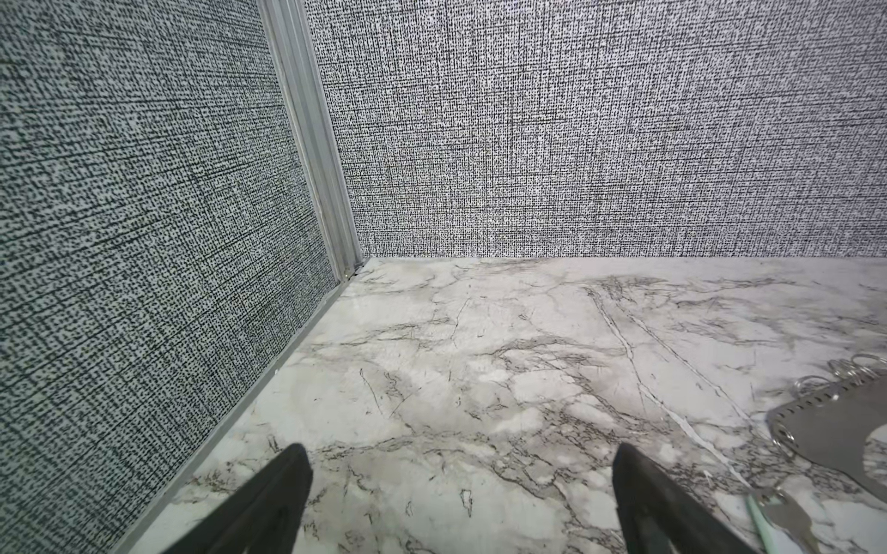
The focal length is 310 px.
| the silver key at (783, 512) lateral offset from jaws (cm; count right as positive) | 19.8 |
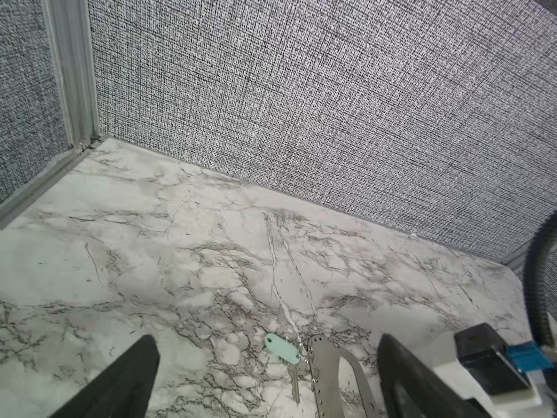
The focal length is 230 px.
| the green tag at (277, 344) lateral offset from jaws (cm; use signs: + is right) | 1.8 |
